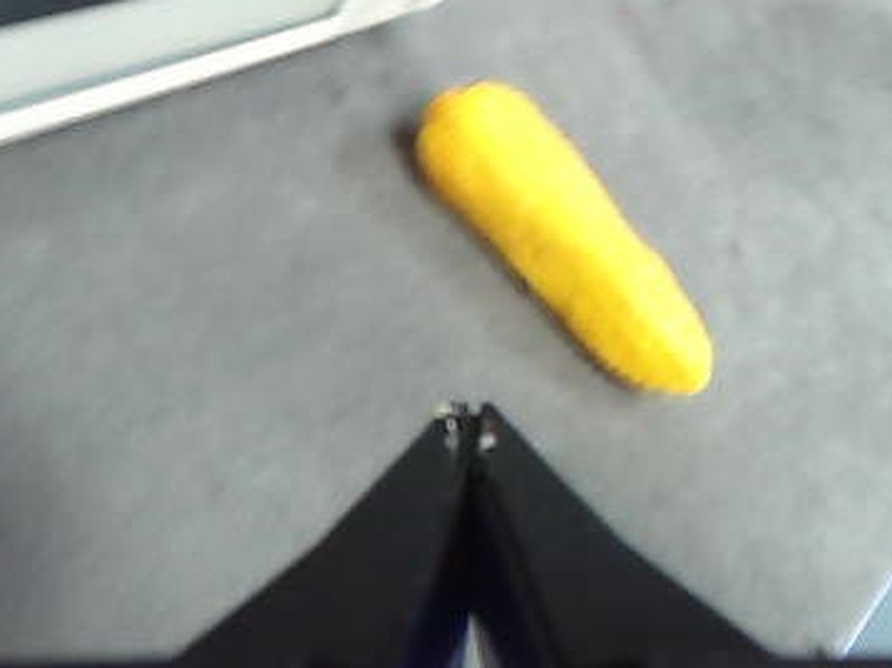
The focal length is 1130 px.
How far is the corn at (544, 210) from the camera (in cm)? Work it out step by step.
Real size ~ 13.4 cm
Endpoints: (436, 97), (706, 379)
Size in the image = sqrt((706 - 436)**2 + (379 - 97)**2) = 390 px
Depth = focal length * real size / size in the image = 1130 * 13.4 / 390 = 38.8 cm
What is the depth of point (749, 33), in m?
0.568
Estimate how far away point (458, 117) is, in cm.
38.5
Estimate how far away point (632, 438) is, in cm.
38.3
